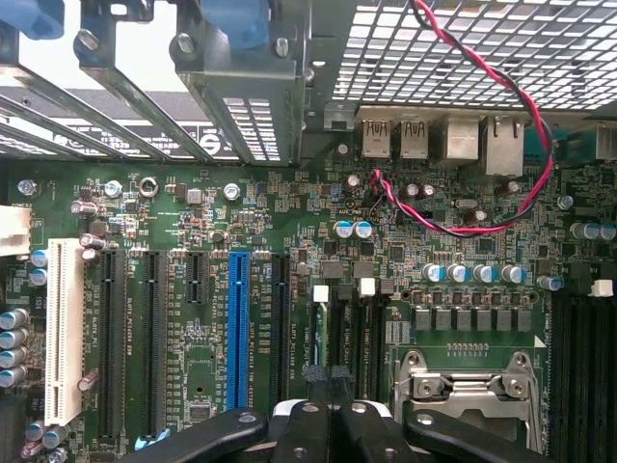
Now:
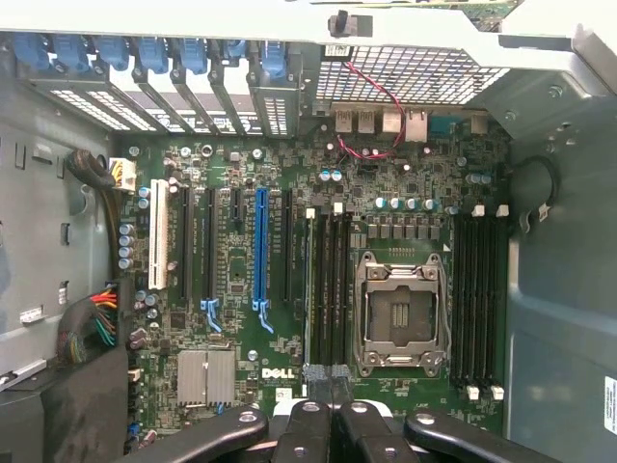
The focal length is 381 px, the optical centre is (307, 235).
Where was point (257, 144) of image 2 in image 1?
[233, 175]
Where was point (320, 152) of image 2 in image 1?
[336, 189]
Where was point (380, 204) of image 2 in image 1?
[435, 277]
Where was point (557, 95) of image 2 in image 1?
out of view
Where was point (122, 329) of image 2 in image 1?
out of view
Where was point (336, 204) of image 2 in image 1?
[365, 282]
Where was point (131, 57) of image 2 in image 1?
out of view
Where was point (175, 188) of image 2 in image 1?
[93, 252]
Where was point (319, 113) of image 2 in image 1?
[336, 125]
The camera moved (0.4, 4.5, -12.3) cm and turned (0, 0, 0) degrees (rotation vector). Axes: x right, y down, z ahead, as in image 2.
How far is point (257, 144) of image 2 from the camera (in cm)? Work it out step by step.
Same point in image 1: (233, 175)
Lens distortion: small
With the camera's turn undone = (233, 175) rotated by (0, 0, 0) degrees = (233, 175)
Parallax in y = 175 − 144 = 31 px
Pixels from centre = 175 − 235 = -60 px
Depth = (focal length × move down − pixels from centre × move ahead) ÷ parallax = (381 × 4.5 − (-60) × (-12.3)) ÷ 31 = (1714.5 − 738) ÷ 31 = 976.5 ÷ 31 = 31.5 cm
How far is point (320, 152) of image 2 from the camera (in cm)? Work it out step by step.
Same point in image 1: (336, 189)
Lens distortion: small
With the camera's turn undone = (336, 189) rotated by (0, 0, 0) degrees = (336, 189)
Parallax in y = 189 − 152 = 37 px
Pixels from centre = 189 − 235 = -46 px
Depth = (focal length × move down − pixels from centre × move ahead) ÷ parallax = (381 × 4.5 − (-46) × (-12.3)) ÷ 37 = (1714.5 − 565.8) ÷ 37 = 1148.7 ÷ 37 = 31.0 cm
